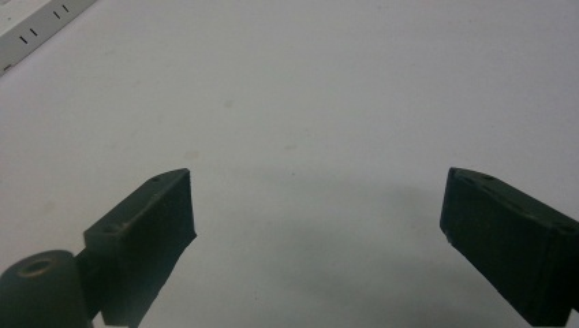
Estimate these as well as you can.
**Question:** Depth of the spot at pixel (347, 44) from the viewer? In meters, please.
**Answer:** 0.21

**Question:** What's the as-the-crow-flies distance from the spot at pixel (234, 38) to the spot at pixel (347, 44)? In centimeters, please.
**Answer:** 10

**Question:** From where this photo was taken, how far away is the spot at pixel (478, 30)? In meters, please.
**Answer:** 0.19

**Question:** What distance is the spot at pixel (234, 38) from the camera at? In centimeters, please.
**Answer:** 24

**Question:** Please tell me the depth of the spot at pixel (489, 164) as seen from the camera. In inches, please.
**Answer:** 5

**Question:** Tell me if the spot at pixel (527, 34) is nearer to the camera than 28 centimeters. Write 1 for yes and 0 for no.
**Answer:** 1

